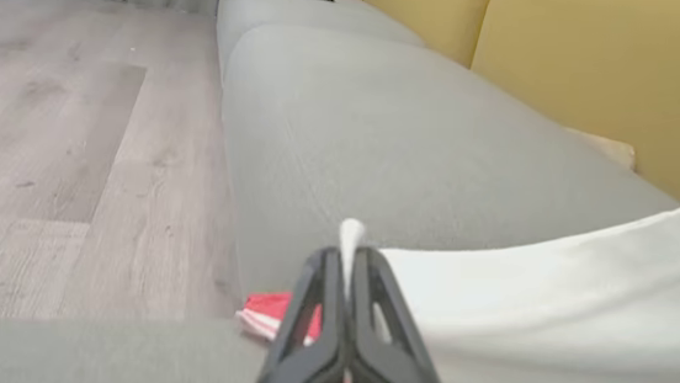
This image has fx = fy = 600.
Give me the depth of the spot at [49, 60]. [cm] Roughly 206.4 centimetres from the viewpoint.
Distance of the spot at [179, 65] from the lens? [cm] Roughly 234.7 centimetres from the viewpoint.
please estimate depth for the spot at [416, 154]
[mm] The spot at [416, 154] sits about 712 millimetres away.
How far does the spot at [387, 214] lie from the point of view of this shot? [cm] Close to 58.5 centimetres.
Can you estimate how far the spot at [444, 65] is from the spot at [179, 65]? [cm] Close to 135.5 centimetres.
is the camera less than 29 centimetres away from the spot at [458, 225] nope
